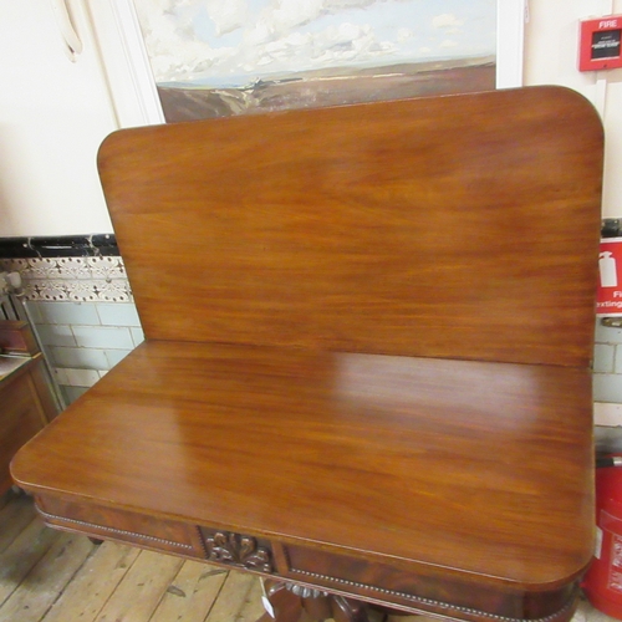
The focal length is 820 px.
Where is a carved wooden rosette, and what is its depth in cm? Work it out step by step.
Location: (238, 551)
Edge pixels: (205, 540), (271, 562)
Span in pixels = √((271 - 205)² + (562 - 540)²) = 70 px
Physical span ≈ 12.0 cm
Distance = focal length × physical span / span in pixels = 820 × 12.0 / 70 = 140.6 cm
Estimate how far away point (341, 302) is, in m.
1.728
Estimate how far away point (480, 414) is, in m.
1.494
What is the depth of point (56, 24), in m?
1.823
